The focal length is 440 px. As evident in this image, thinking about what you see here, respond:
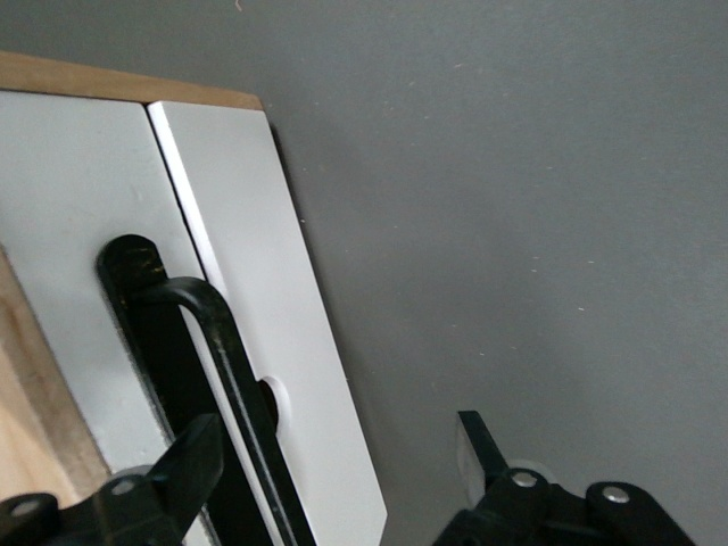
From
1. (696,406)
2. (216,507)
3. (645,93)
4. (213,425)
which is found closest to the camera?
(213,425)

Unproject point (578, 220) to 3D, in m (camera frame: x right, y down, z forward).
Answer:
(0.130, -0.036, 0.269)

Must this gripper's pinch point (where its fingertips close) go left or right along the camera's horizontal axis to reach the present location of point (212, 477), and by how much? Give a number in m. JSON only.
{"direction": "left", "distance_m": 0.041}

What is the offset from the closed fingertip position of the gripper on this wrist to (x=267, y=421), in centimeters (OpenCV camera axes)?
(-3.0, -0.4, 1.5)

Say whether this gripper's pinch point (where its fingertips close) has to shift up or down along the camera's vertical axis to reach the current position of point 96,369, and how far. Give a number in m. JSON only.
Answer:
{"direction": "up", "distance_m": 0.031}

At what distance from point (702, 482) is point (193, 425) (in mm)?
338

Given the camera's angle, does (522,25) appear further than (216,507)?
Yes

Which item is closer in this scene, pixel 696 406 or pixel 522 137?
pixel 522 137

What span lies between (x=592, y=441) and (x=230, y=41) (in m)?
0.370

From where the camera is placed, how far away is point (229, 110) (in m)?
0.250

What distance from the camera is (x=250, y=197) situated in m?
0.250

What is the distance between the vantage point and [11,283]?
0.129 meters

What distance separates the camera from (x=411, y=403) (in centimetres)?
33.6

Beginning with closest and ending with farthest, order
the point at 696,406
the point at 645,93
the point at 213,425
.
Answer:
the point at 213,425, the point at 645,93, the point at 696,406

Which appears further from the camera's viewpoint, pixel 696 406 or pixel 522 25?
pixel 696 406

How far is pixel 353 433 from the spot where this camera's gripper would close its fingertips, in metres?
0.174

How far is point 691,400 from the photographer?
0.933 ft

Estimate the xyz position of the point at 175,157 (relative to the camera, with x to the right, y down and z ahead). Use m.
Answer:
(-0.087, -0.054, 0.198)

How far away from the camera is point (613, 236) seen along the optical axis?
26.7cm

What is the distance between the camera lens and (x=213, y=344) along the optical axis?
6.36 inches

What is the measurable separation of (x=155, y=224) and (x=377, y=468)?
271 millimetres

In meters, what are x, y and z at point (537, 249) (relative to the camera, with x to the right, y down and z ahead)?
(0.108, -0.018, 0.281)

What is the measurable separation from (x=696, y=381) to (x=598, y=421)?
0.065m

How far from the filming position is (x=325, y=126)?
0.291m

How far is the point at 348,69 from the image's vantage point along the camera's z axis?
27.6 cm

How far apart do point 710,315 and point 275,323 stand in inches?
10.31

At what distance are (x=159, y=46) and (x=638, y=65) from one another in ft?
0.988
